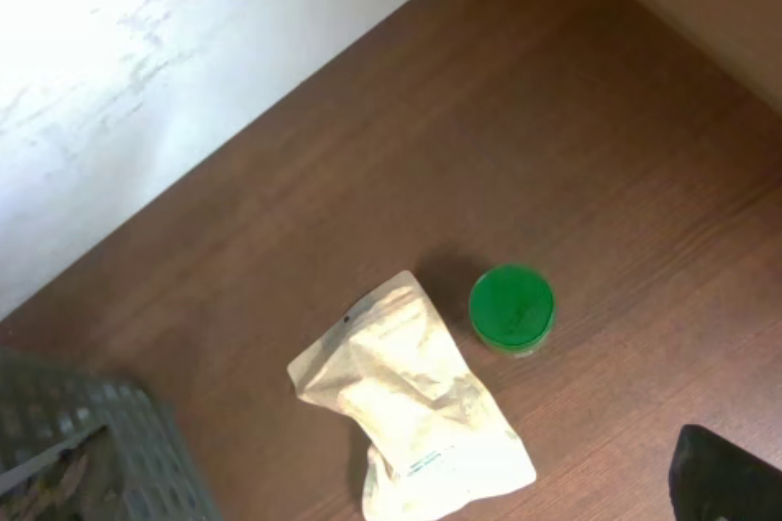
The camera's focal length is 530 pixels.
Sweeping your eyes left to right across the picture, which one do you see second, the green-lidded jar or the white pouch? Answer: the green-lidded jar
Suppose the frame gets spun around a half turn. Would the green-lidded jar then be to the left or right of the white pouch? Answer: left
